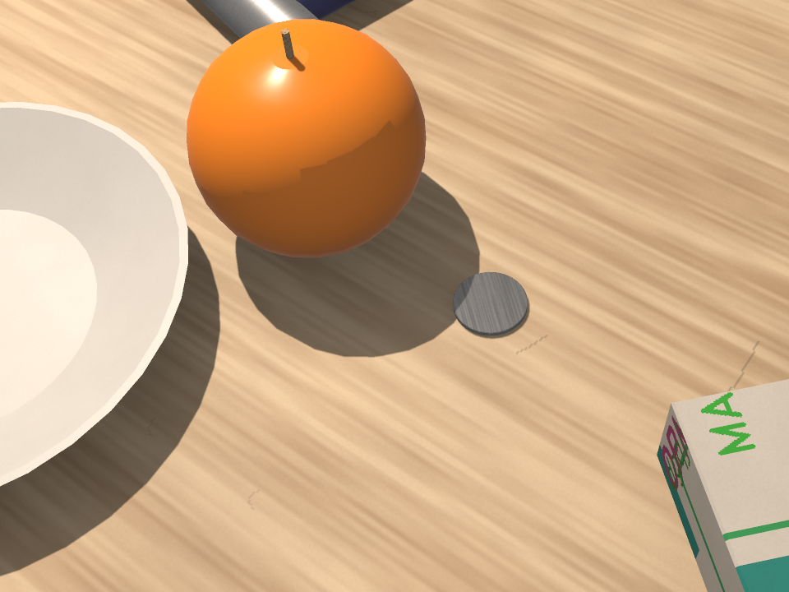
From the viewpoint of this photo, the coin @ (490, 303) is 0.359m away.
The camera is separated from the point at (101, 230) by 0.383m.
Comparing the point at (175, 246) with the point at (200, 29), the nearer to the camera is the point at (175, 246).
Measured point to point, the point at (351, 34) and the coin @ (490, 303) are 0.100m apart.
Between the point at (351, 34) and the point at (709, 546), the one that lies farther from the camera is the point at (351, 34).
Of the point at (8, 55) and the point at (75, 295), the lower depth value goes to the point at (75, 295).
